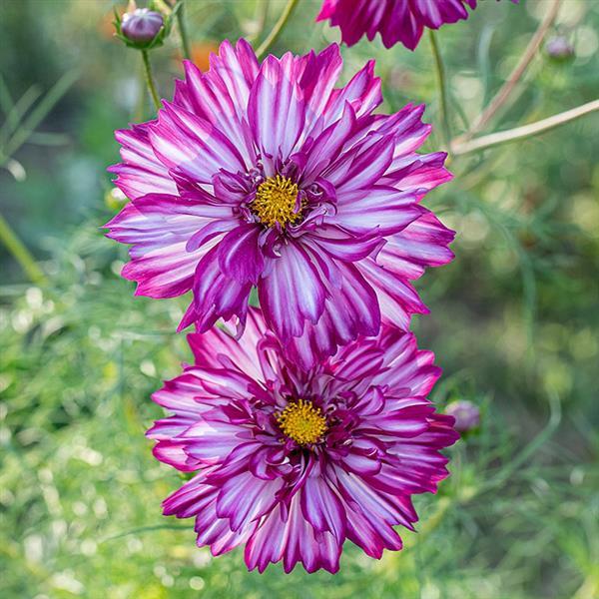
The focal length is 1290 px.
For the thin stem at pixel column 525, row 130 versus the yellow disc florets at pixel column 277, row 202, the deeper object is the thin stem.
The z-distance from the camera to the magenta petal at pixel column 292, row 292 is 26.8 cm.
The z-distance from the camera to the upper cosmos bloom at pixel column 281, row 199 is 28.1 cm.
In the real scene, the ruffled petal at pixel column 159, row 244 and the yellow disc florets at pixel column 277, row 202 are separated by 2.9 cm, point to point.
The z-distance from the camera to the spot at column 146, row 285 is 26.6 cm.
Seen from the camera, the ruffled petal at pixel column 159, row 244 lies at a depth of 26.7 cm.
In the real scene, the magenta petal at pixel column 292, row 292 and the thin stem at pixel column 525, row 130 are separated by 11.2 cm, point to point.
